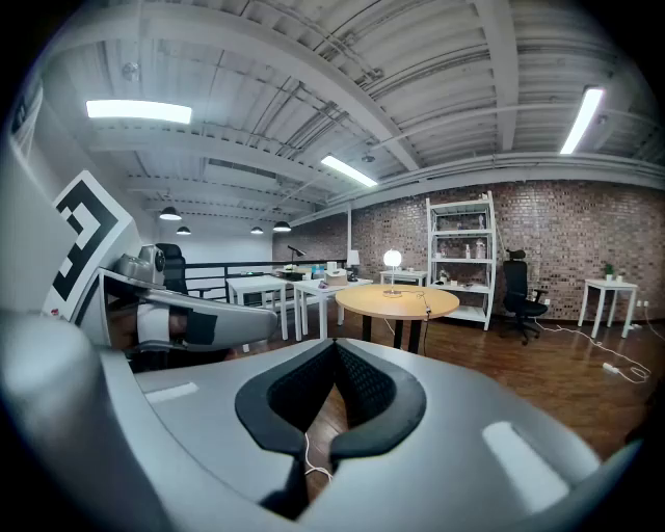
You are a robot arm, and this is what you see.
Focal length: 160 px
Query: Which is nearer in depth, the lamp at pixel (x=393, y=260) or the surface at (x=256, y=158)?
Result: the lamp at pixel (x=393, y=260)
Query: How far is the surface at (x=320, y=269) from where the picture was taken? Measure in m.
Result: around 2.355 metres
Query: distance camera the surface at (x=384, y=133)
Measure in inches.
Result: around 64.4 inches
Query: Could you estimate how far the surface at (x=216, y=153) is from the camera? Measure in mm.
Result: around 1839 millimetres
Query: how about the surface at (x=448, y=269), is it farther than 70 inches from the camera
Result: yes
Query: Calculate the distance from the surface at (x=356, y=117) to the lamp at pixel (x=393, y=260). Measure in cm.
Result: around 168.1 centimetres
